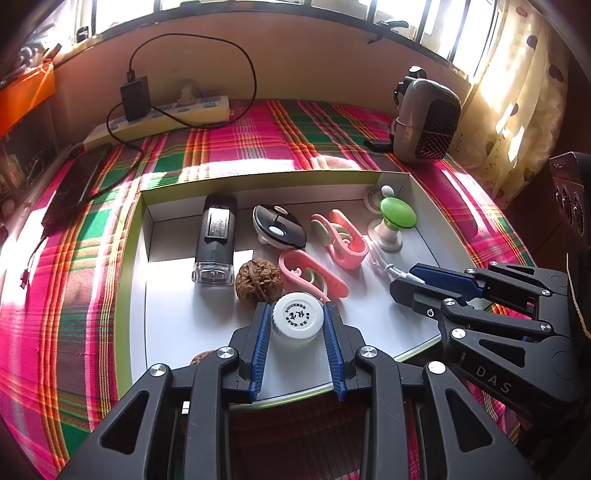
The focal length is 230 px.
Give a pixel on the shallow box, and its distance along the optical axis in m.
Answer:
(168, 307), 0.127 m

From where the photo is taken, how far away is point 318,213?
19.2 centimetres

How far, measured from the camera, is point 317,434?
97mm

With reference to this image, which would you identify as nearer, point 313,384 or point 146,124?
point 313,384

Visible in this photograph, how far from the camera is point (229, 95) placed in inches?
14.01

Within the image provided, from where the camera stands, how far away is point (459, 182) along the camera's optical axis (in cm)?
30.4

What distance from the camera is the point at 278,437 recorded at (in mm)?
94

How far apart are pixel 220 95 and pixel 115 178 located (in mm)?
273

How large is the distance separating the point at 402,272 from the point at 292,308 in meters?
0.104

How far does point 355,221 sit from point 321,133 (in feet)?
0.598

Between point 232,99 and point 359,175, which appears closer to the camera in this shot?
point 359,175

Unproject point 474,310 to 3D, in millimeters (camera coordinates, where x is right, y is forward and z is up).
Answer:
(93, 88, -31)

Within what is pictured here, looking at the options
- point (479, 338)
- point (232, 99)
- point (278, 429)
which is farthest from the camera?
point (232, 99)

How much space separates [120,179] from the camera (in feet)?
0.640

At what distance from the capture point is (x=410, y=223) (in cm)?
15.9

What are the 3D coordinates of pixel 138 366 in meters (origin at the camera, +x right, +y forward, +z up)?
(-0.086, 0.091, -0.064)

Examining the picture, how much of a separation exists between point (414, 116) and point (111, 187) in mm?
376

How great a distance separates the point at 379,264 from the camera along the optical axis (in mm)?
168
